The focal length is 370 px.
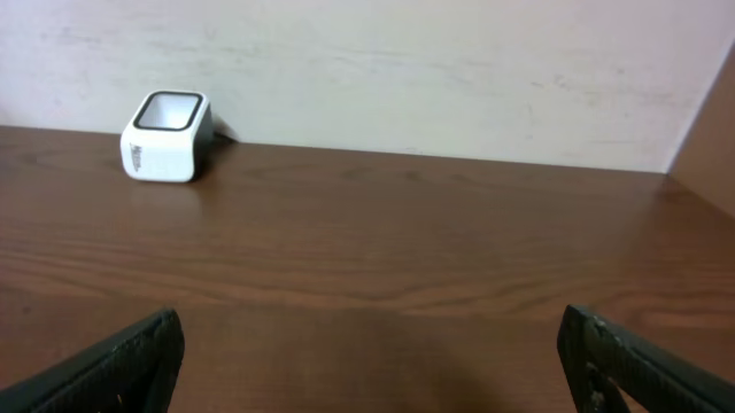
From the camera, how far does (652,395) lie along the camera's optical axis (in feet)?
0.214

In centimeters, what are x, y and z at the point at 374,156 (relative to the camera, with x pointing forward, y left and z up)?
(60.9, -1.8, 7.9)

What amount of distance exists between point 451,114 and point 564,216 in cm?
22.7

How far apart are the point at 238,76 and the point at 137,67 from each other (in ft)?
0.493

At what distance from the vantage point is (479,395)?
0.263 m

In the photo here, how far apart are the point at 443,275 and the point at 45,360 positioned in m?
0.324

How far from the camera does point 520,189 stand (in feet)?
1.798

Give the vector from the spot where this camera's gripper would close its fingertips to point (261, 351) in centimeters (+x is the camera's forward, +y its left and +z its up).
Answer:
(18.5, 7.7, -7.6)

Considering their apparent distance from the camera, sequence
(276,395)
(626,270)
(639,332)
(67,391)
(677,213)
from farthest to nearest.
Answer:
(677,213), (626,270), (639,332), (276,395), (67,391)

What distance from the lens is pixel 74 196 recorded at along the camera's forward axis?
1.437ft

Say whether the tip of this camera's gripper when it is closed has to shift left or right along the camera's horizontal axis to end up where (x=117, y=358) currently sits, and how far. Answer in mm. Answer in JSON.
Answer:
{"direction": "left", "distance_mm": 48}

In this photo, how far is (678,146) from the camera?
0.623m

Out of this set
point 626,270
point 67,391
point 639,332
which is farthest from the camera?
point 626,270

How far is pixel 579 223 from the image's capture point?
0.480 metres

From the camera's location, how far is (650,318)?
1.120 ft

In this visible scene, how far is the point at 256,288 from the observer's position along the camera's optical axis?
33.5cm

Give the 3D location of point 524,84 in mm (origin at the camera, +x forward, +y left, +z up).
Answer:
(570, -246, 186)

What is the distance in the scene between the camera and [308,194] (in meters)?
0.485

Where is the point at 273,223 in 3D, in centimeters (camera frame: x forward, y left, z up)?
(42.5, 10.3, -2.1)

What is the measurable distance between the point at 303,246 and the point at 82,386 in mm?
331

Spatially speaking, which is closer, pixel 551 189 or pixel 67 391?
pixel 67 391

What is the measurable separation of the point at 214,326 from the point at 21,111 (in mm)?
571

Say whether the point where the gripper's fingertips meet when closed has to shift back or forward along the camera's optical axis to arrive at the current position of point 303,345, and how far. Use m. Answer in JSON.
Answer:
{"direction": "forward", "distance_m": 0.192}

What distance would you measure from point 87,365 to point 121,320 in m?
0.276

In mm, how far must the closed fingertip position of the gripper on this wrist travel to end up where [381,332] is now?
221

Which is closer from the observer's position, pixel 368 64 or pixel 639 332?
pixel 639 332
